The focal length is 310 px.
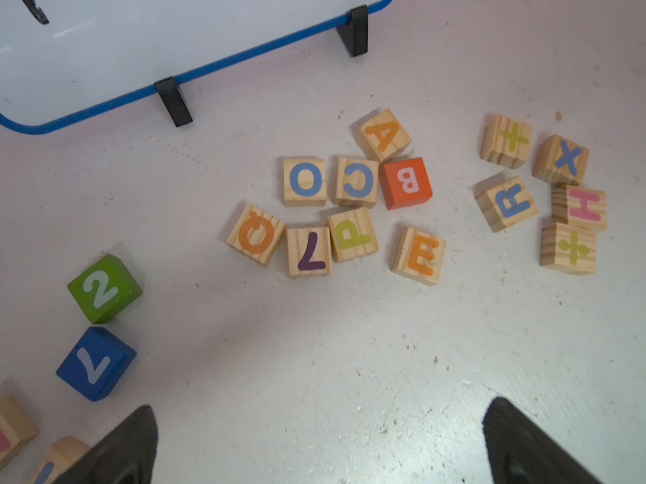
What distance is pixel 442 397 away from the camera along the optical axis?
0.211m

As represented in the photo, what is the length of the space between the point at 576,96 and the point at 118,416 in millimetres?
413

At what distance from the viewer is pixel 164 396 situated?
0.191m

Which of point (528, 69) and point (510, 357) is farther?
point (528, 69)

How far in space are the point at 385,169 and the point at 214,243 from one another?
131mm

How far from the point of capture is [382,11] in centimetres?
27.6

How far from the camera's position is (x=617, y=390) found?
0.226 m

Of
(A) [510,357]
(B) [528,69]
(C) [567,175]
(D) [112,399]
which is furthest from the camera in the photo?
(B) [528,69]

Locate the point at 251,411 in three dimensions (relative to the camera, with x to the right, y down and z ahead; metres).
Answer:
(-0.045, 0.101, 0.195)

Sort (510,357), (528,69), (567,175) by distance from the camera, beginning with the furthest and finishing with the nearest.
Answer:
(528,69)
(567,175)
(510,357)

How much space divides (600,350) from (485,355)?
0.280 feet

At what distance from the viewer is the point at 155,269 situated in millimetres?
207

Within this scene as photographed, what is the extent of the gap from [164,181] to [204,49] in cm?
9.0

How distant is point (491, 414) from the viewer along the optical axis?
9.0 cm

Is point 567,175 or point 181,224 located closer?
point 181,224

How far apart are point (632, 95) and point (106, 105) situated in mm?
422

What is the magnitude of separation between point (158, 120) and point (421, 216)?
0.208 m

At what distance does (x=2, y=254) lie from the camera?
0.198 metres

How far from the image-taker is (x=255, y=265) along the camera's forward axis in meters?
0.217

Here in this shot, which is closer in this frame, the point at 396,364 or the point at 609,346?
the point at 396,364

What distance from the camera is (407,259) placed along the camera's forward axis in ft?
0.708

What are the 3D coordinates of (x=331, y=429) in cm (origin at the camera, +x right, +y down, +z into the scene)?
(0.5, 11.2, 19.8)

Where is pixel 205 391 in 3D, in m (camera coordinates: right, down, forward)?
(-0.075, 0.089, 0.195)
